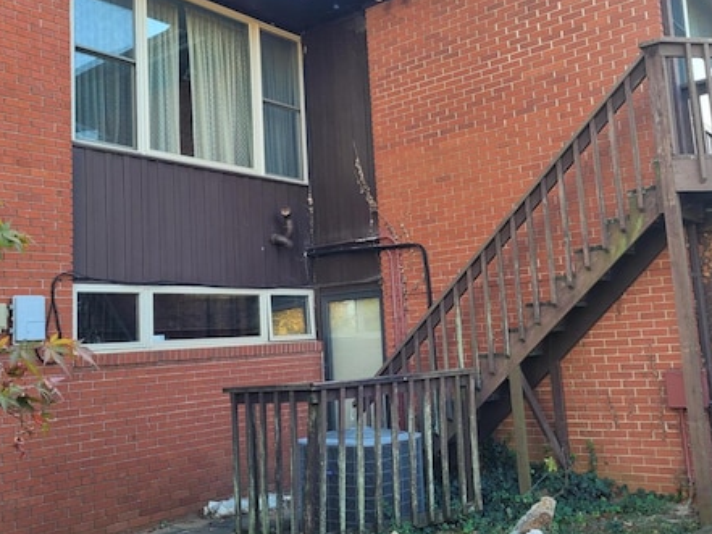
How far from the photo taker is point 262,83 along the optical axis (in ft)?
27.9

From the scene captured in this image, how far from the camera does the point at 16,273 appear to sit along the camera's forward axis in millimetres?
5996

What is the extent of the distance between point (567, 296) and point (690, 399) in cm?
116

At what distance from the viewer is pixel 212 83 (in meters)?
7.91

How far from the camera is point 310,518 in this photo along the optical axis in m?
5.11

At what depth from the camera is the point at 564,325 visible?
22.0ft

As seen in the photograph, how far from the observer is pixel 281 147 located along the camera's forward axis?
28.3ft

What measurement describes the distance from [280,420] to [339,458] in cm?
48

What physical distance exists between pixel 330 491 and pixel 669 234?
300 cm

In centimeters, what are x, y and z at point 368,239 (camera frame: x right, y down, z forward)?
(14, -30, 825)

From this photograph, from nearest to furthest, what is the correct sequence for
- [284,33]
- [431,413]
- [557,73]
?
[431,413] < [557,73] < [284,33]

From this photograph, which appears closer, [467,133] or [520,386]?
[520,386]

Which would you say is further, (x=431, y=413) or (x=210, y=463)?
(x=210, y=463)

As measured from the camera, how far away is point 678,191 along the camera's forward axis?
544 centimetres

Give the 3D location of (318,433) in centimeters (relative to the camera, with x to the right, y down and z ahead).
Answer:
(-24, 110, 516)

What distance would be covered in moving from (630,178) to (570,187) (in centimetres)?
52

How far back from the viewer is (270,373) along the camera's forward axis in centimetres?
793

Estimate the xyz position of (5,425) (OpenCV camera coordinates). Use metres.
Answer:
(-2.56, 1.15, 5.80)

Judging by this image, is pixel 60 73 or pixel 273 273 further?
pixel 273 273

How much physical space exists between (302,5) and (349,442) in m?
5.27

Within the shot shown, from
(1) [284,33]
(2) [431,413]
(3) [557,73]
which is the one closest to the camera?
(2) [431,413]

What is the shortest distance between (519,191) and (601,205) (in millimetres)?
1497

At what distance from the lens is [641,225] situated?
570 centimetres
